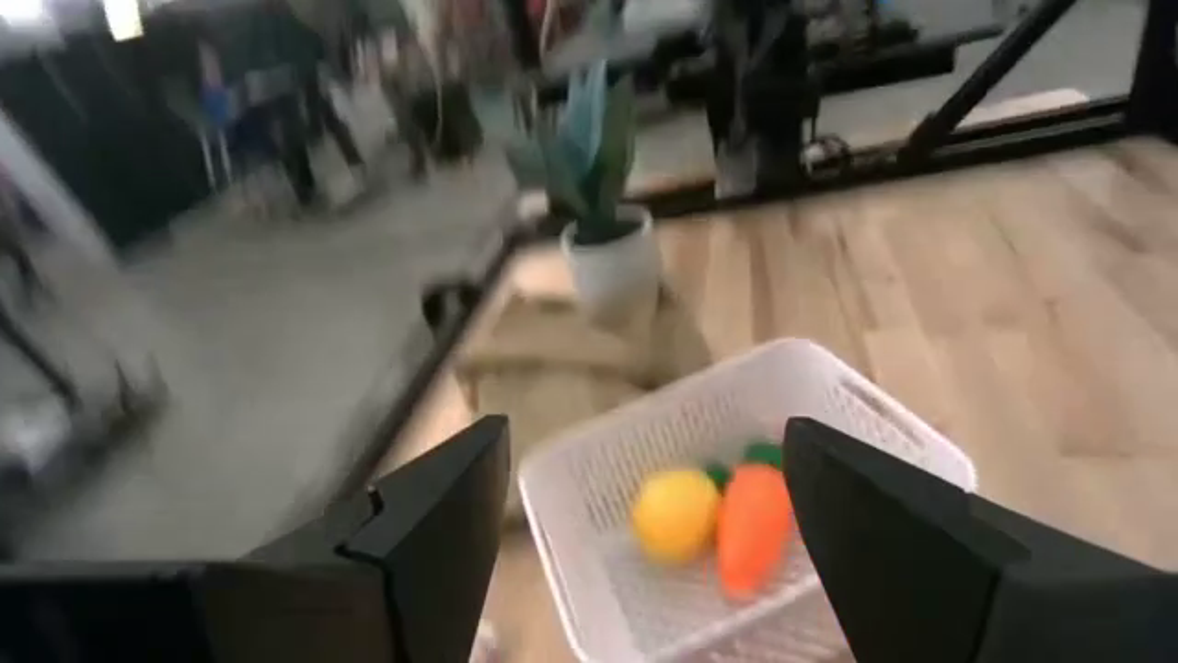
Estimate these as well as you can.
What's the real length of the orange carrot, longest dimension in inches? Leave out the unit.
2.6
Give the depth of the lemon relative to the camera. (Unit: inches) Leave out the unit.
12.8
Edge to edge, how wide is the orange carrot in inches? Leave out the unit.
1.4
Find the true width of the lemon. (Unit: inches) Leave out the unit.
1.8
